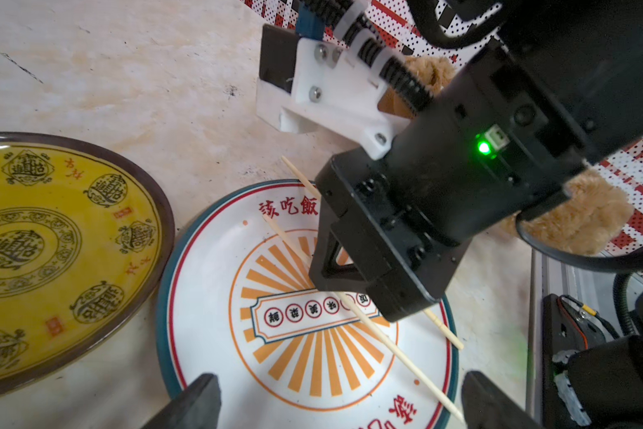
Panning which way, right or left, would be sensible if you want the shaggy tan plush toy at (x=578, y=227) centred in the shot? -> right
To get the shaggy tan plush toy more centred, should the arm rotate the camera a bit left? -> no
